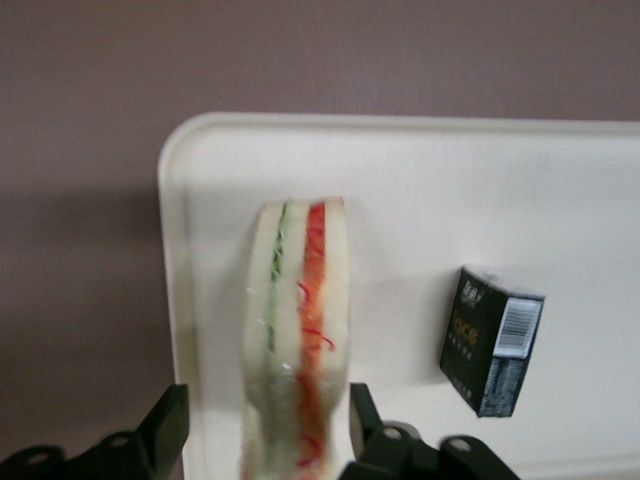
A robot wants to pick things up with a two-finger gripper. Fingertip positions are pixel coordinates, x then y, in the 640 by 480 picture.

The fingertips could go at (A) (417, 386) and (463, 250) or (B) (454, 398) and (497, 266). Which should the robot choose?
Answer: B

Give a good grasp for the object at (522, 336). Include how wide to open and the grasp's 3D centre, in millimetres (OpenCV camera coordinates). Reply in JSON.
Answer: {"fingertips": [[445, 397], [513, 269]], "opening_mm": 90, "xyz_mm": [96, 55, 237]}

